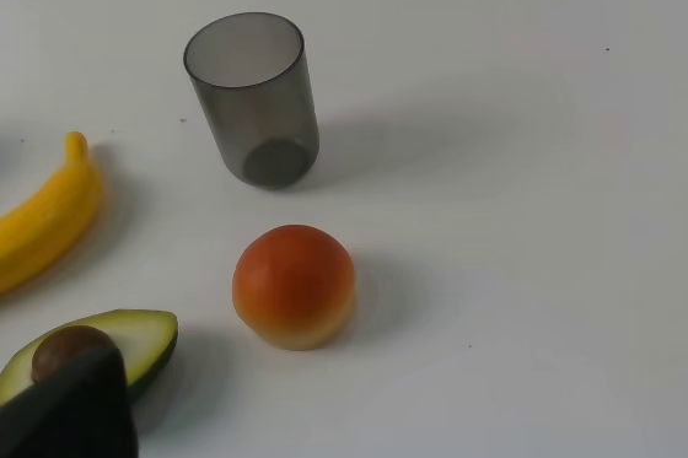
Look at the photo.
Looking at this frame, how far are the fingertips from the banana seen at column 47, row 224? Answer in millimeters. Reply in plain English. Right now, the banana seen at column 47, row 224 is 382 millimeters from the gripper tips.
